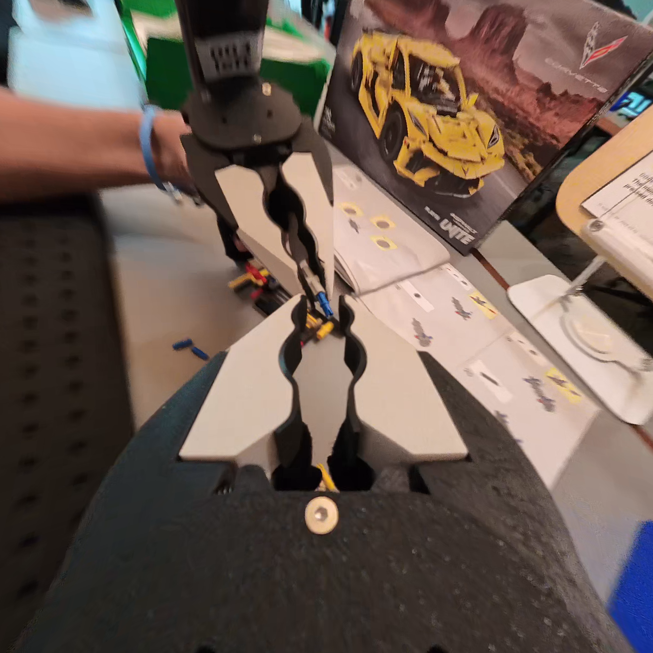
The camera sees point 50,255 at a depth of 9.5 in.
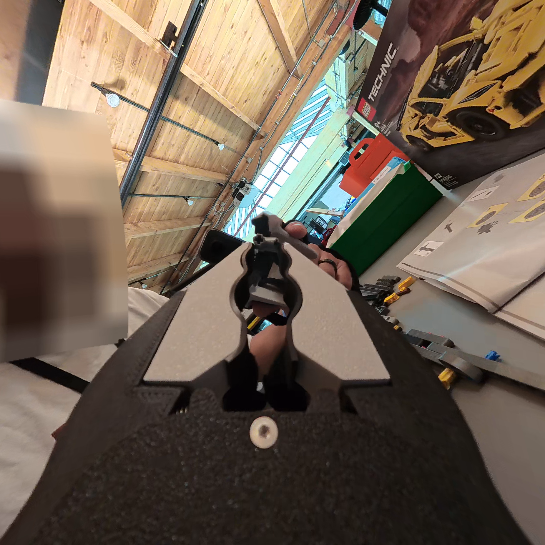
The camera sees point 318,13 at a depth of 159.4 in.
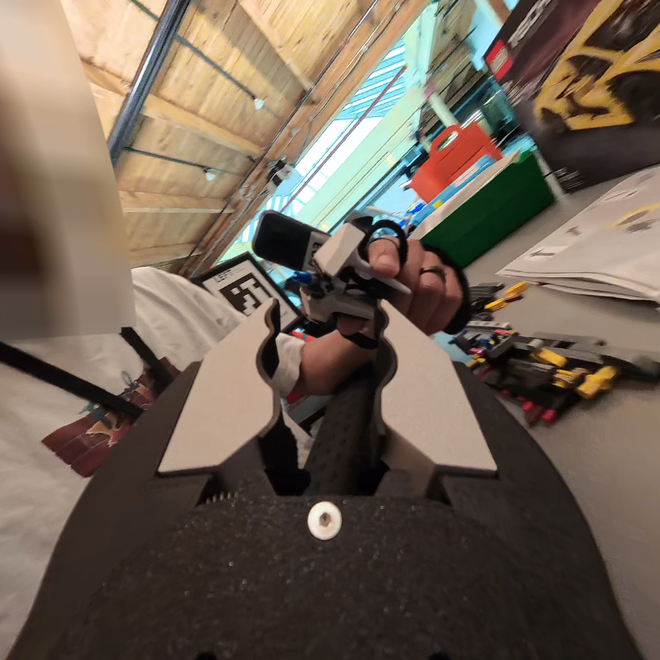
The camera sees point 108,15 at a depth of 83.3 in.
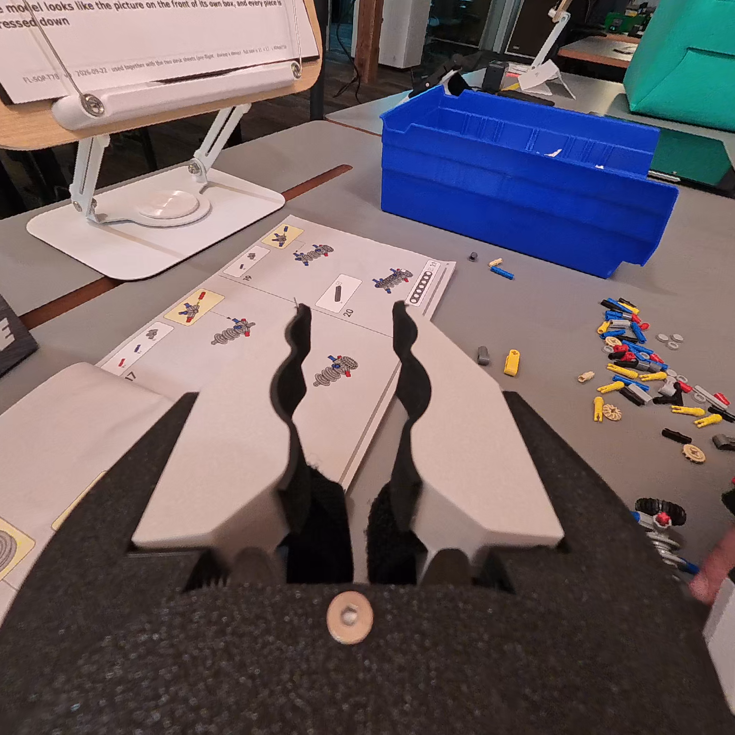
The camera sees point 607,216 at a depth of 14.1 in.
